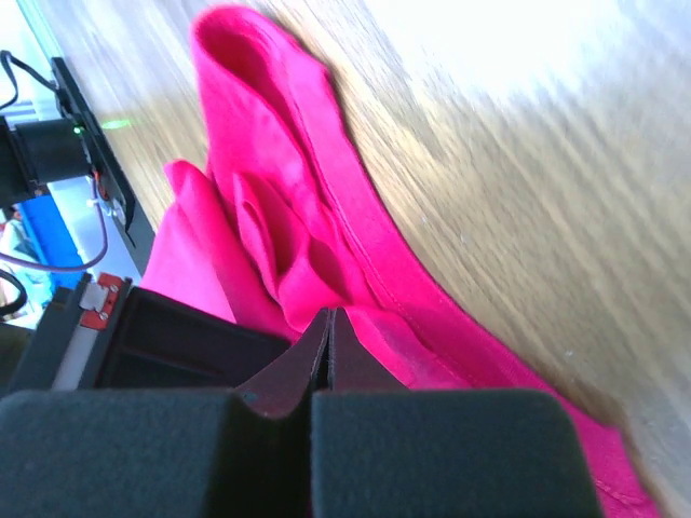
Prompt: I need the actual distance from the surface at (601, 489) to the surface at (649, 27), not the on-screen one.
(1) 5 in
(2) 7 in
(3) 10 in
(4) 16 in
Response: 1

Prompt: When you look at this photo, can you tell me which of the two, the surface at (73, 132) or the surface at (420, 255), is positioned farther away from the camera that took it?
(1) the surface at (73, 132)
(2) the surface at (420, 255)
Response: 1

Prompt: does the camera sit more than 8 in from the surface at (601, 489)
(1) No
(2) Yes
Response: 1

Prompt: The surface at (268, 54) or the surface at (649, 27), farther from camera?
(1) the surface at (268, 54)
(2) the surface at (649, 27)
Response: 1

Prompt: Report the point-to-point distance between the surface at (268, 54) and the surface at (103, 159).
(1) 8 in
(2) 13 in
(3) 33 in
(4) 21 in
Response: 2

Prompt: distance from camera to the surface at (85, 81)?
(1) 7 in
(2) 3 in
(3) 15 in
(4) 33 in
Response: 3

Prompt: Using depth, how far is the surface at (73, 132) from the surface at (85, 81)?
(1) 1 in
(2) 2 in
Response: 2

Prompt: Find the distance between the surface at (103, 159) and the camera.
(1) 11 in
(2) 16 in
(3) 7 in
(4) 4 in
Response: 2

